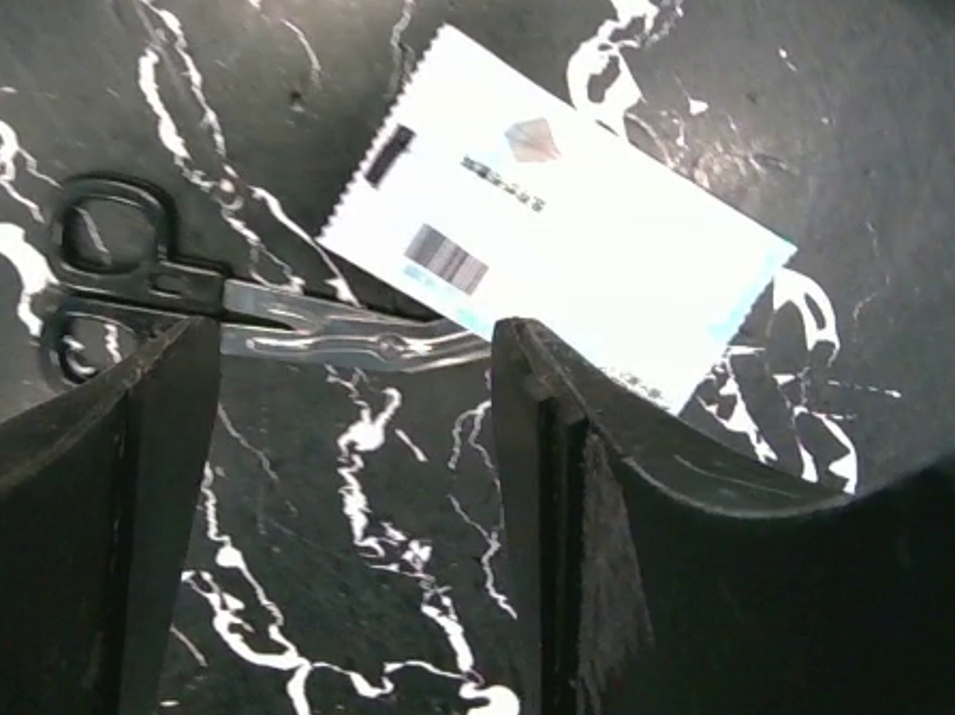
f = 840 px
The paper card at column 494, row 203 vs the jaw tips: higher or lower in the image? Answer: Higher
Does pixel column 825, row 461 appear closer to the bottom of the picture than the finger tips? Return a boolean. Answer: True
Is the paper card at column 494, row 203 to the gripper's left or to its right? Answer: right
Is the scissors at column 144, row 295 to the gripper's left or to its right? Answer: left
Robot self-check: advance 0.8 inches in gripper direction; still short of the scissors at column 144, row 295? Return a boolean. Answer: True
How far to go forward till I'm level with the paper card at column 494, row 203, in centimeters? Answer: 5.3
